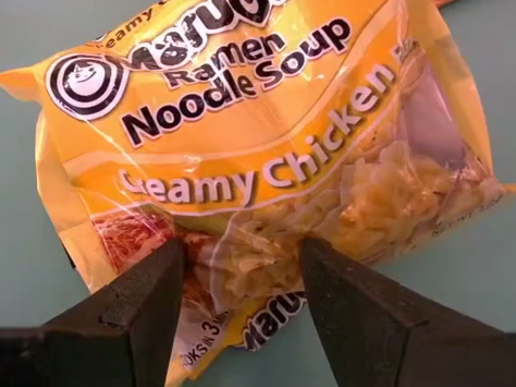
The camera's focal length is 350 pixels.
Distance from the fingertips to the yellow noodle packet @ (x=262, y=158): 0.036 m.
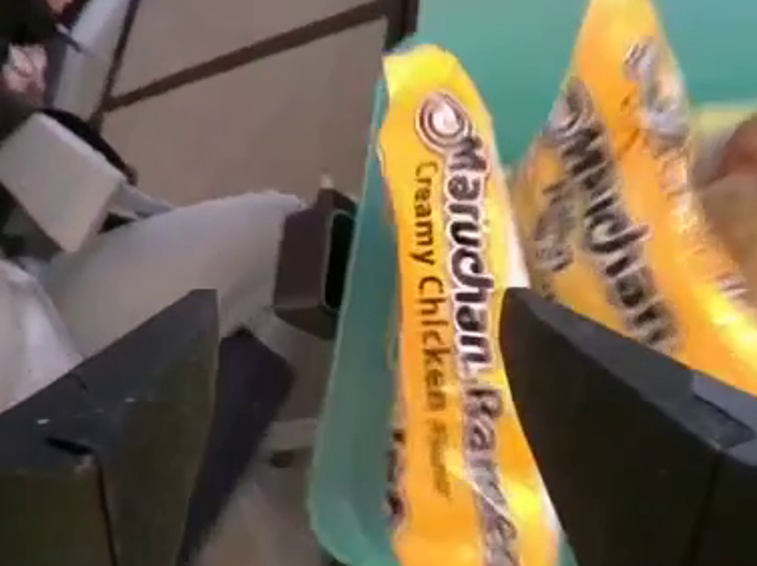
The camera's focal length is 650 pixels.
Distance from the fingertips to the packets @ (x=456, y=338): 0.031 m.
